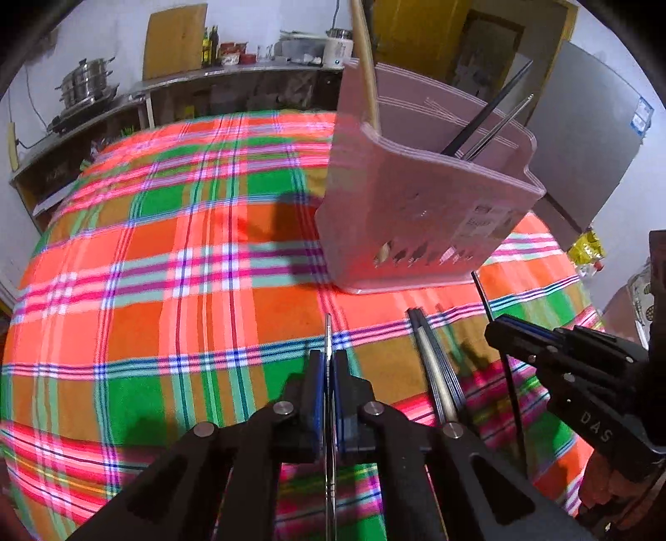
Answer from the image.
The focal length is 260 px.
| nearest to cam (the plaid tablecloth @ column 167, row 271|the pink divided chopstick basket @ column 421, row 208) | pink divided chopstick basket |
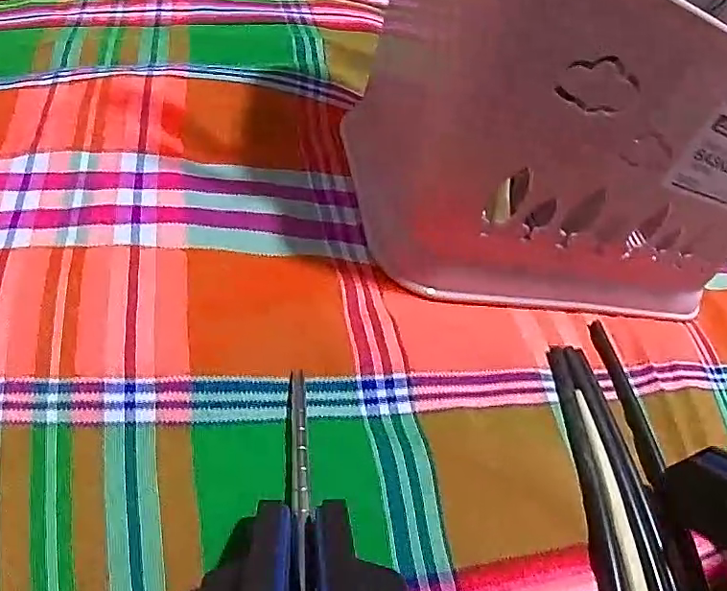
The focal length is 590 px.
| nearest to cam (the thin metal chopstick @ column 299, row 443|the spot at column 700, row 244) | thin metal chopstick @ column 299, row 443 |
